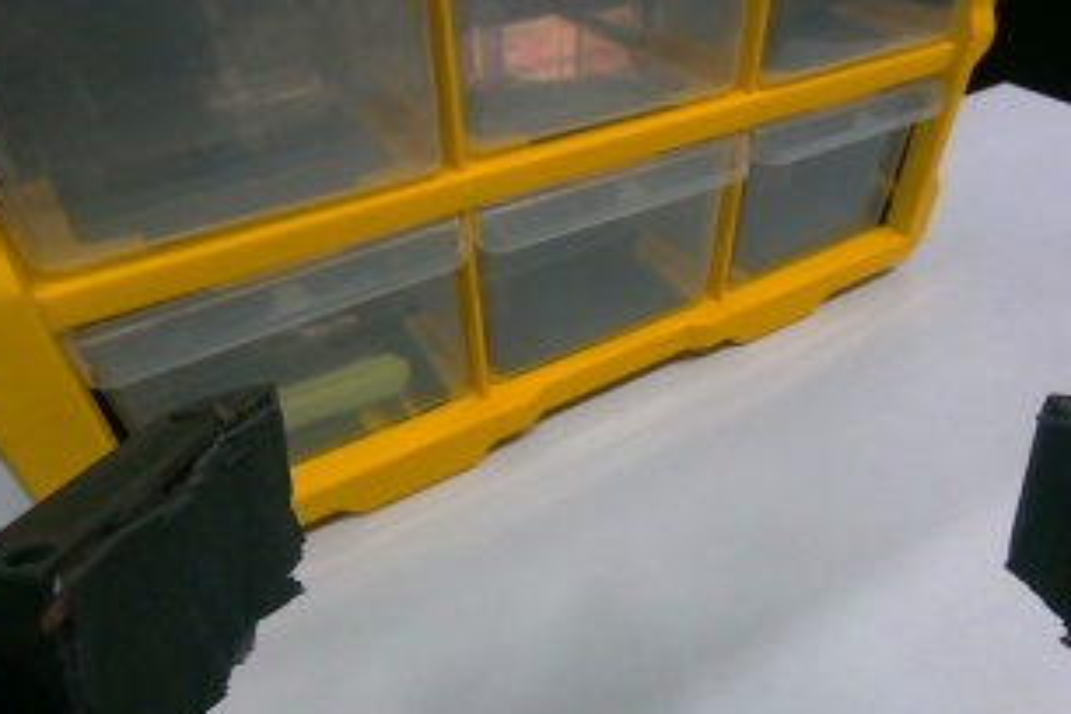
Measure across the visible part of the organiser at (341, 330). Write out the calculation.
Actual size ≈ 10.9 cm
Edge pixels: (117, 415), (457, 316)
Apparent size = √((457 - 117)² + (415 - 316)²) = 354 px
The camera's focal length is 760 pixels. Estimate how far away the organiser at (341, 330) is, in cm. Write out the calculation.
Depth = focal length · actual size / apparent size = 760 · 10.9 / 354 = 23.4 cm
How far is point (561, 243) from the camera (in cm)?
27.8
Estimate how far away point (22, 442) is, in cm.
19.9
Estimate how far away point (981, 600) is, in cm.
26.3
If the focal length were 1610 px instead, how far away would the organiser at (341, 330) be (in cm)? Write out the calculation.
Depth = focal length · actual size / apparent size = 1610 · 10.9 / 354 = 49.6 cm
